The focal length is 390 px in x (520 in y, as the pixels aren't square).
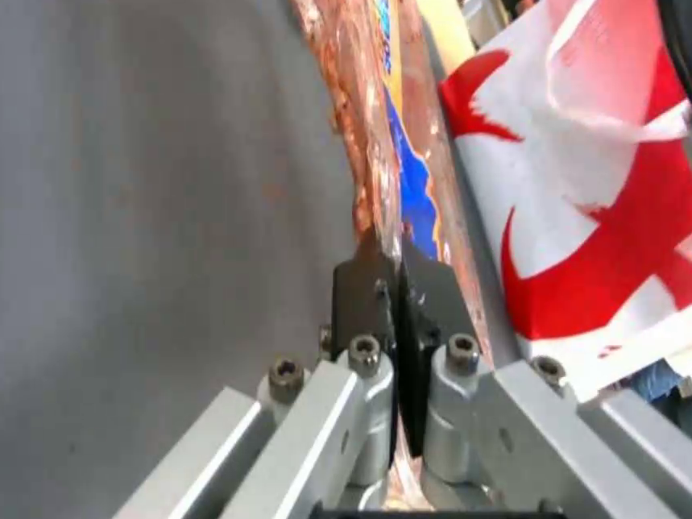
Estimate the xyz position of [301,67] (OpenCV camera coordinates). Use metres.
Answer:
(-0.030, -0.096, 0.260)

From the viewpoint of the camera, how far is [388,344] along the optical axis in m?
0.10

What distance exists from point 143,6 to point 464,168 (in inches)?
12.85

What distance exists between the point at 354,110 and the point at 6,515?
0.424 feet

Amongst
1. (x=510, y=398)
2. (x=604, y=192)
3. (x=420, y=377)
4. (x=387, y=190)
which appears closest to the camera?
(x=510, y=398)

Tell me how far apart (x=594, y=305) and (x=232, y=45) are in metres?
0.30

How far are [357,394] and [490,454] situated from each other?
0.101 ft

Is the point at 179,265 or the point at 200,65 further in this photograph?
the point at 200,65

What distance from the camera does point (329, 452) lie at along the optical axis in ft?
0.24

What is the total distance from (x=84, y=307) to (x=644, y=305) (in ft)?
1.15

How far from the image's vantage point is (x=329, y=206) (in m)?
0.23

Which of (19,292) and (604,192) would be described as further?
(604,192)

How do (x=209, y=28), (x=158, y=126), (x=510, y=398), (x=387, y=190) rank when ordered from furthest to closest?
1. (x=209, y=28)
2. (x=158, y=126)
3. (x=387, y=190)
4. (x=510, y=398)

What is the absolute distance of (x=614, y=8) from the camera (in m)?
0.29

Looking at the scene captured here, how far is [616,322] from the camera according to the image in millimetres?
302

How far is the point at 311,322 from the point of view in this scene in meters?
0.19

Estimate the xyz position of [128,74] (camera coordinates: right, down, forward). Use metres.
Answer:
(-0.092, -0.059, 0.164)

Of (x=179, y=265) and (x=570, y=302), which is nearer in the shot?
(x=179, y=265)

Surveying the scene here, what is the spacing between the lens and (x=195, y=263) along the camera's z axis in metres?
0.16

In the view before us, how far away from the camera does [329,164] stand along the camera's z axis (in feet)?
0.81

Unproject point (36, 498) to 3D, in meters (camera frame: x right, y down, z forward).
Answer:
(-0.082, 0.048, 0.104)

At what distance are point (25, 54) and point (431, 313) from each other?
0.15 m

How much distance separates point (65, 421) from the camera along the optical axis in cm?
11.3
